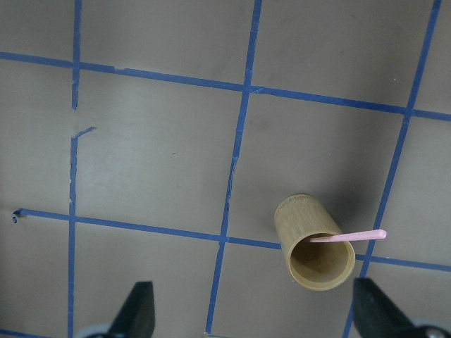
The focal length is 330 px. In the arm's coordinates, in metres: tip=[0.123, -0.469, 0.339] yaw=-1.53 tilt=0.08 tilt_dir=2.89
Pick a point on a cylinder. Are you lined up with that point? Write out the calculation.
Cylinder: pixel (320, 267)
Going straight down, the gripper lands at: (240, 163)
Offset right in the image ≈ 0.105 m
Offset up in the image ≈ -0.131 m
Image right, in the arm's axes = (cos(yaw), sin(yaw)) = (cos(-1.53), sin(-1.53)) = (0.041, -0.999)
Image up, in the arm's axes = (-sin(yaw), cos(yaw)) = (0.999, 0.041)
Move = offset right × image right + offset up × image up = 0.105 × (0.041, -0.999) + (-0.131) × (0.999, 0.041) = (-0.127, -0.110) m
Goal = tip + move = (0.123, -0.469) + (-0.127, -0.110) = (-0.004, -0.579) m
Distance to move = √((-0.127)² + (-0.110)²) = 0.168 m
Lined up (within 0.02 m)? 0.168 ≥ 0.02, so no
